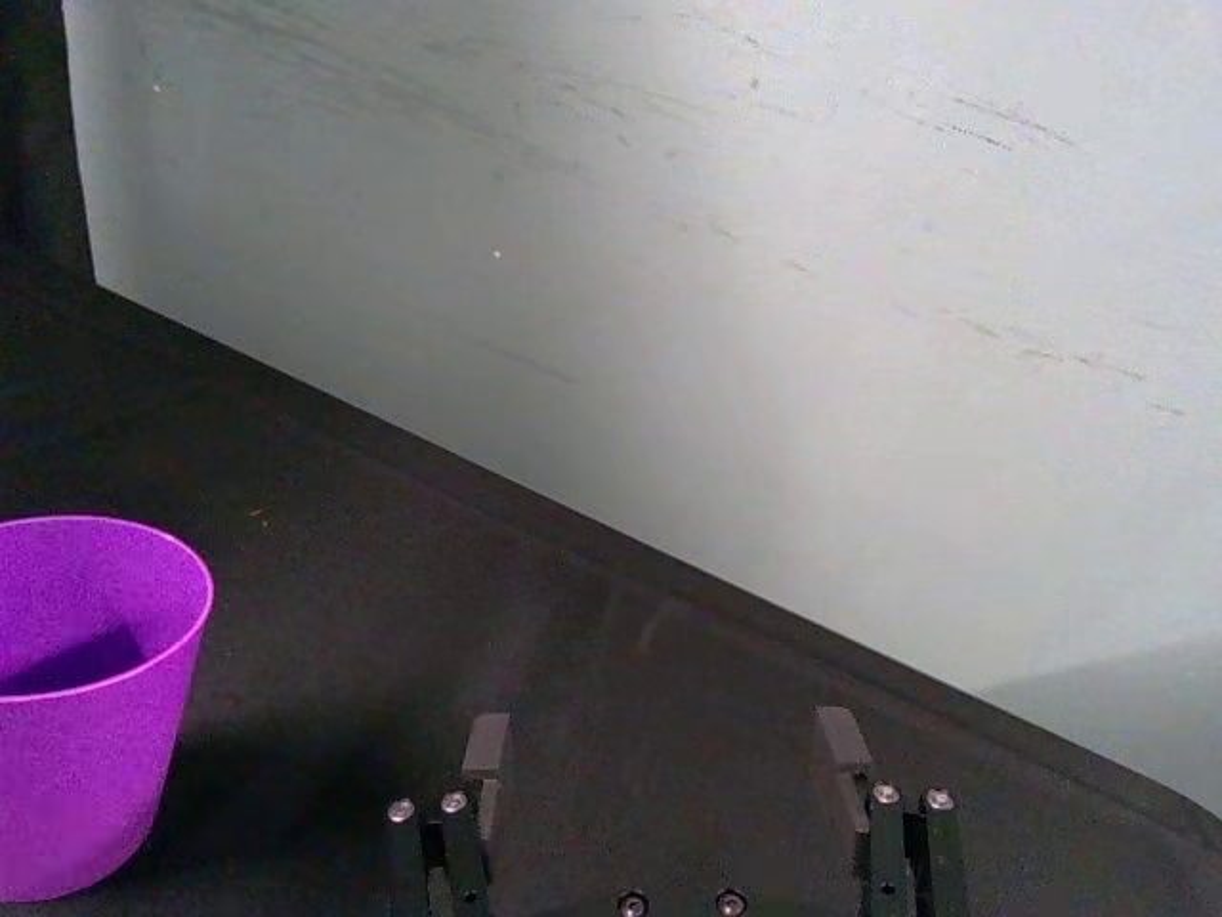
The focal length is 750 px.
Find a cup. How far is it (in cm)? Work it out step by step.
Pixel: (104, 597)
Edges: (106, 518), (106, 875)
Apparent size = 875 - 518 = 357 px
Real size ≈ 9.6 cm
Depth = focal length * real size / apparent size = 750 * 9.6 / 357 = 20.2 cm
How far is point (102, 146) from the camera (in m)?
0.82
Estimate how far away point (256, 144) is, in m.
0.76
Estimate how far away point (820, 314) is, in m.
0.64
